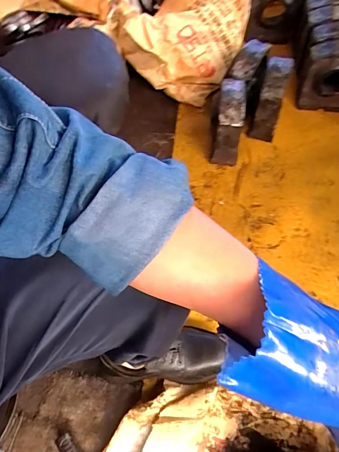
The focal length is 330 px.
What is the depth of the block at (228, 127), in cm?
89.4
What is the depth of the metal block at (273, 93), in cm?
91.9
